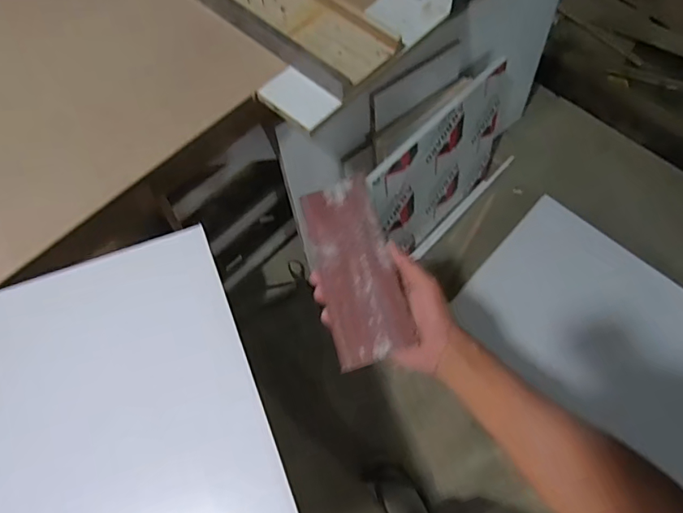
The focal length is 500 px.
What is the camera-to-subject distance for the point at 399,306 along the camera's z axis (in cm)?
51.4

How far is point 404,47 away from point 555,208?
1.018 meters

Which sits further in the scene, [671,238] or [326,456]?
[671,238]

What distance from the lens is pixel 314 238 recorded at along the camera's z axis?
568mm

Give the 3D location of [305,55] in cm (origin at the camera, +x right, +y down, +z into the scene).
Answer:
(-5.8, -33.1, 81.7)

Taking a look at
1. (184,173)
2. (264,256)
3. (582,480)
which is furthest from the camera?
(264,256)

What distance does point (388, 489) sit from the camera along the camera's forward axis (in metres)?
1.333

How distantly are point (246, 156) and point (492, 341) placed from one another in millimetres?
983

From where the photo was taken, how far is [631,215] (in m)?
1.772

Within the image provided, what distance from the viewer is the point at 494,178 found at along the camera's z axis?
1921mm

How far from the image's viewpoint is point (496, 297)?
5.273 feet

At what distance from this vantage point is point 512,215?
1.917 m

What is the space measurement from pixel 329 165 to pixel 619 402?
1.114 meters

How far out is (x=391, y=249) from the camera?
20.87 inches

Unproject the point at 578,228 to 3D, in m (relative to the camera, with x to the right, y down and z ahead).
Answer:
(0.795, -0.097, 1.641)

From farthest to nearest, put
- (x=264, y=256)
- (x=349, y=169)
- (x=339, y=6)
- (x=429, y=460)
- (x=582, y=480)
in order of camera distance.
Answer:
1. (x=264, y=256)
2. (x=429, y=460)
3. (x=349, y=169)
4. (x=339, y=6)
5. (x=582, y=480)

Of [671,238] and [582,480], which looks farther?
[671,238]

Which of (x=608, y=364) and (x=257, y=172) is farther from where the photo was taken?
(x=608, y=364)

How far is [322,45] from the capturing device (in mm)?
861

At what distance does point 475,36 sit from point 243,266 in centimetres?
96.6

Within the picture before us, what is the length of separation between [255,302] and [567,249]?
1035 millimetres

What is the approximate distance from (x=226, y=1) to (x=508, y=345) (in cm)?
124.6

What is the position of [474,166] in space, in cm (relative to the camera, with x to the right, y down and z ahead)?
(46.3, -31.4, 170.8)
